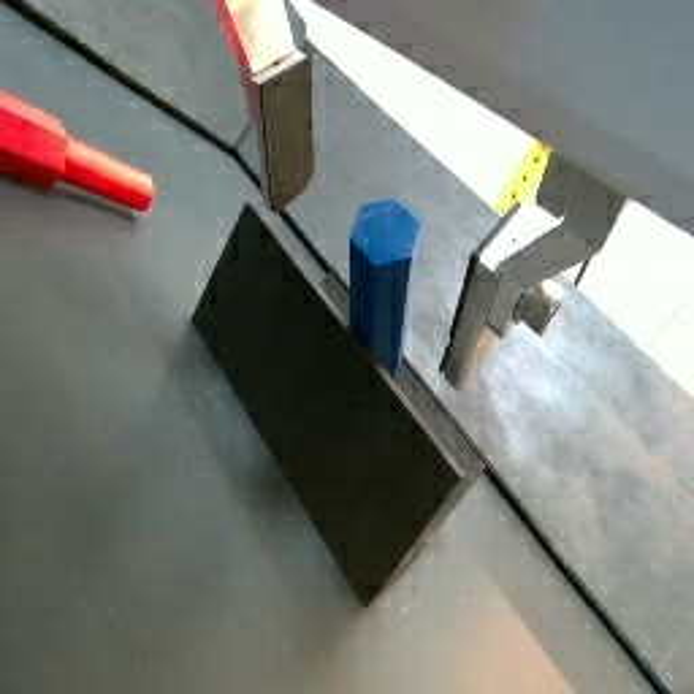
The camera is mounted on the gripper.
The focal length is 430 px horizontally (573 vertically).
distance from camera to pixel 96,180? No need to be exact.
19 centimetres

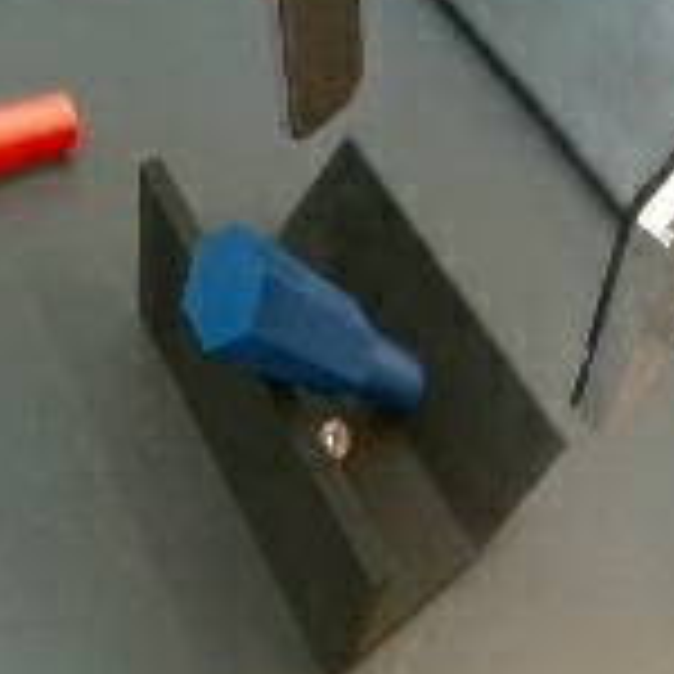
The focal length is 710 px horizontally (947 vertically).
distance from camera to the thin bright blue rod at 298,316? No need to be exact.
17 centimetres

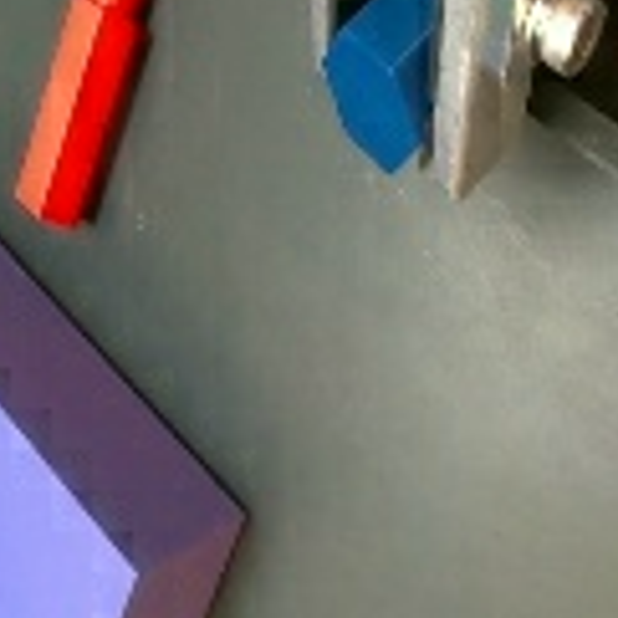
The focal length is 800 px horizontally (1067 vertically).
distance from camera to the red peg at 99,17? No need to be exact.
25 centimetres

